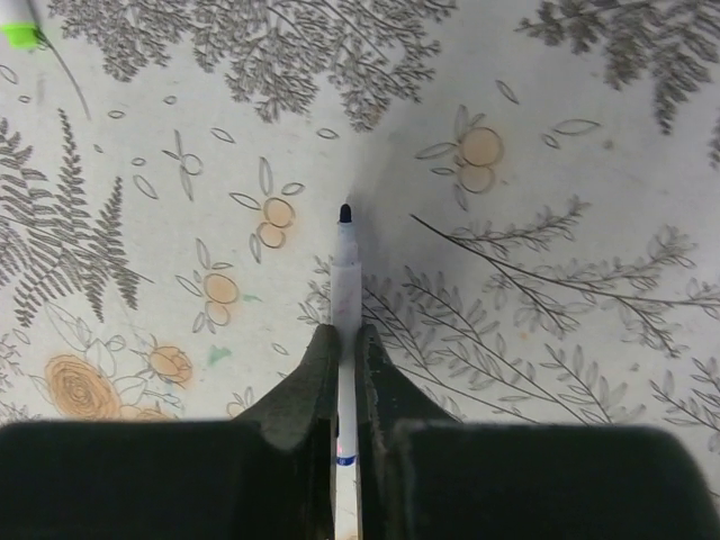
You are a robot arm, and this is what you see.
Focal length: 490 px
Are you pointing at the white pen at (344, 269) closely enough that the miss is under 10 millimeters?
No.
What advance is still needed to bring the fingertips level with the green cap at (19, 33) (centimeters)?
7 centimeters.
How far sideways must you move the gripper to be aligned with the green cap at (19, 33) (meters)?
Left by 0.10 meters.
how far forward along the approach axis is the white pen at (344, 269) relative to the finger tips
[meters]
0.01 meters.
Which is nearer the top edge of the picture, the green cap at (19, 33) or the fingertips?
The green cap at (19, 33).
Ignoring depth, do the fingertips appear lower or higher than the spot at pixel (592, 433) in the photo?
Higher.
